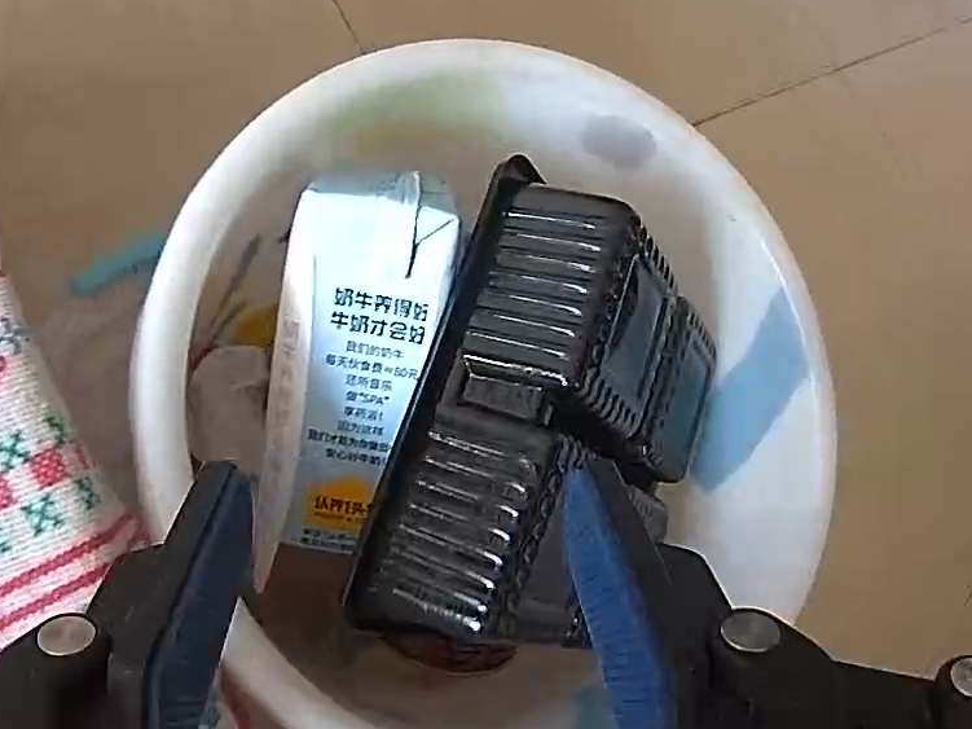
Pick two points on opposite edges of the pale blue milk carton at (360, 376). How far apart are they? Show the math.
True size ≈ 3.0 cm
Edges: (272, 359), (415, 388)
Size in pixels = sqrt((415 - 272)^2 + (388 - 359)^2) = 146 px
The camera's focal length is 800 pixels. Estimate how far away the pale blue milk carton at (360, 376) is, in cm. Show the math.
Depth = focal length * true size / size in pixels = 800 * 3.0 / 146 = 16.4 cm
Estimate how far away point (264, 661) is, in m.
0.147
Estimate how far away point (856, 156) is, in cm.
80.9
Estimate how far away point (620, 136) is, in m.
0.215
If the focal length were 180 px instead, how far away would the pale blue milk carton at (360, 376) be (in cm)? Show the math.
Depth = focal length * true size / size in pixels = 180 * 3.0 / 146 = 3.7 cm
